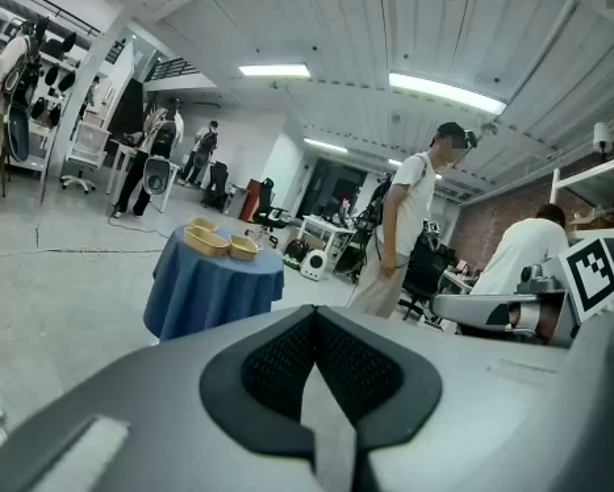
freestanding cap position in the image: freestanding cap not found
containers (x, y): [218, 241]
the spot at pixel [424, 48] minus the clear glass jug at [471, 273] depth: clear glass jug not visible
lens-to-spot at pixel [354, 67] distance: 1.91 metres
